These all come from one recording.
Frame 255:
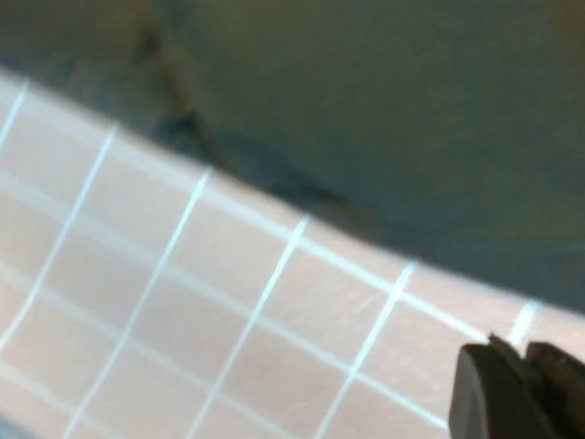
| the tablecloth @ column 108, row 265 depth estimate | 0.27m |
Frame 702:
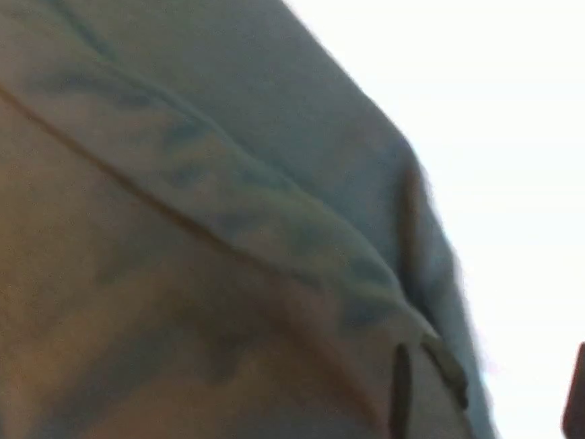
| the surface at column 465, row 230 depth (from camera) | 0.18m |
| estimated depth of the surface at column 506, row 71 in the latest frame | 0.19m |
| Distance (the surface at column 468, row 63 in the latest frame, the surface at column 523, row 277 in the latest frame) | 0.07m |
